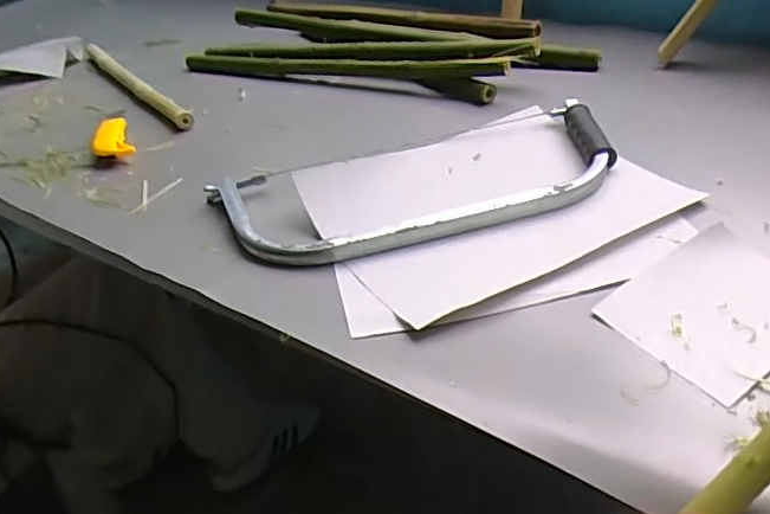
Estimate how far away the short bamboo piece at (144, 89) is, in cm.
84.5
